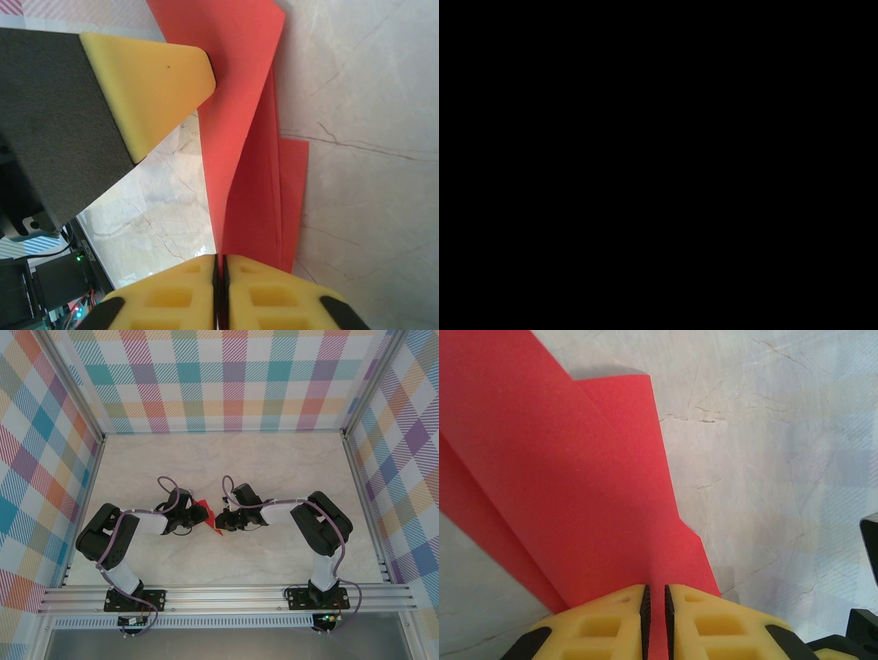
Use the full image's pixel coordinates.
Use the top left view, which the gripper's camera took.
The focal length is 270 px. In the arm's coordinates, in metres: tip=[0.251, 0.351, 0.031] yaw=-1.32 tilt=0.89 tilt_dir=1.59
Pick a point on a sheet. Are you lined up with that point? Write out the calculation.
Sheet: pixel (250, 103)
Going straight down, the gripper lands at: (250, 251)
Error right in the image ≈ -0.002 m
Error up in the image ≈ 0.054 m
Image right, in the arm's axes = (cos(yaw), sin(yaw)) = (cos(-1.32), sin(-1.32)) = (0.248, -0.969)
Image up, in the arm's axes = (-sin(yaw), cos(yaw)) = (0.969, 0.248)
Move = error right × image right + error up × image up = -0.002 × (0.248, -0.969) + 0.054 × (0.969, 0.248) = (0.052, 0.015) m
Goal = tip + move = (0.251, 0.351) + (0.052, 0.015) = (0.303, 0.366) m
Length of the move = √(0.052² + 0.015²) = 0.054 m
Lined up (within 0.02 m)? 0.054 ≥ 0.02, so no
